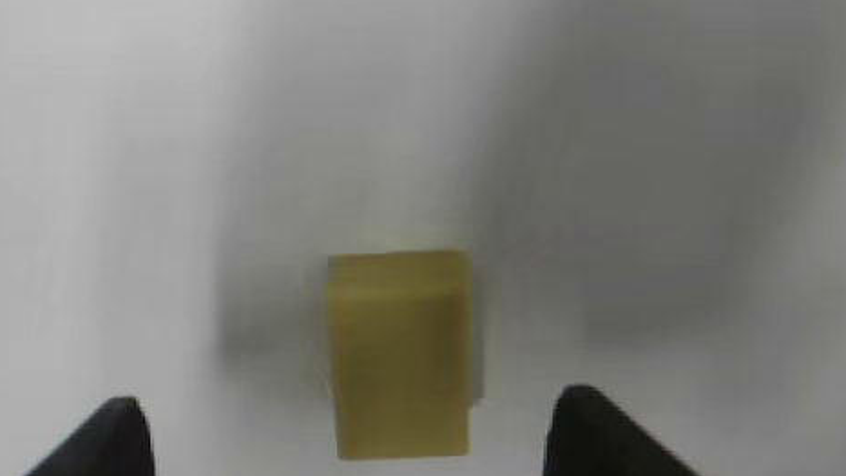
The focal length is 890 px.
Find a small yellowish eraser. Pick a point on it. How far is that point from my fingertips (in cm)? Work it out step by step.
Where the fingertips would meet: pixel (352, 464), depth ≈ 12.1 cm
Small yellowish eraser: pixel (399, 306), depth ≈ 12.6 cm
Forward = object depth - fingertip depth = 12.6 - 12.1 = 0.5 cm
Right of the fingertips ≈ 0.7 cm
Down from the fingertips ≈ -2.1 cm
Total distance = √(forward² + right² + down²) = √(0.5² + 0.7² + (-2.1)²) = 2.3 cm
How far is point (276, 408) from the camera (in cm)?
14.8
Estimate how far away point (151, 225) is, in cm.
13.1
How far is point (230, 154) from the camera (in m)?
0.126
